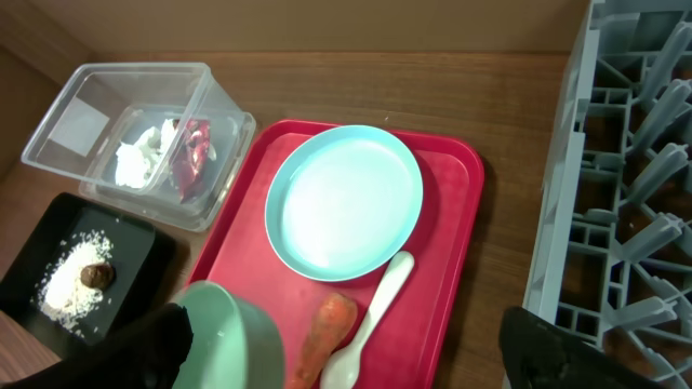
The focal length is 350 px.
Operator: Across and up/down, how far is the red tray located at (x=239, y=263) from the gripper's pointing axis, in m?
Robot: 0.126 m left / 0.180 m down
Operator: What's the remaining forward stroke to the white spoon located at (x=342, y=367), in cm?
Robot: around 15.4 cm
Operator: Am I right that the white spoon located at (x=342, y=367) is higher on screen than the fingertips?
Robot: no
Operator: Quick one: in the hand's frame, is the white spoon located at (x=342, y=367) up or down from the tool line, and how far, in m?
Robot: 0.207 m down
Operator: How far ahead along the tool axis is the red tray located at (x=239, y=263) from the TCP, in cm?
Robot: around 27.7 cm
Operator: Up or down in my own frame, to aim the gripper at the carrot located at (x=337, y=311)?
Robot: down
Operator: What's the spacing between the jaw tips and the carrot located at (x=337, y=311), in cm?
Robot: around 23.3 cm
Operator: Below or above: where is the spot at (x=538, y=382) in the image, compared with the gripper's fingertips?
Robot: below
